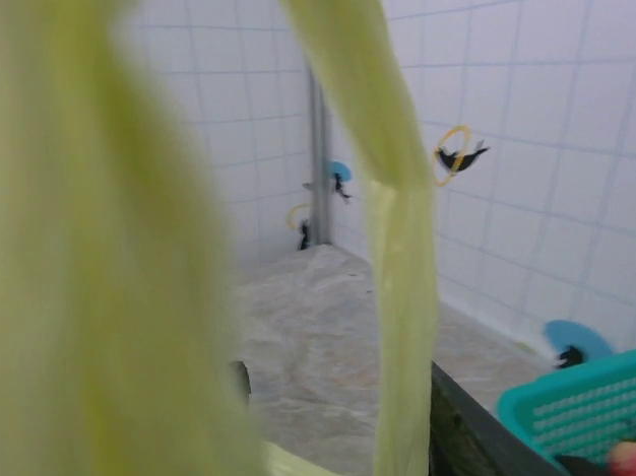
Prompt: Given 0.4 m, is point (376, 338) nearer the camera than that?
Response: No

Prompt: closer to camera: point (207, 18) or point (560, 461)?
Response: Point (560, 461)

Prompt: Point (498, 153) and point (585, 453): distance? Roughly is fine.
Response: 0.37 m

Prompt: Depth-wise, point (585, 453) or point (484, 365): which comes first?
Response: Point (585, 453)

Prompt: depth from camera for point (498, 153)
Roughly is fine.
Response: 0.55 m

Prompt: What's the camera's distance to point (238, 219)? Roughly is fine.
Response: 0.84 m

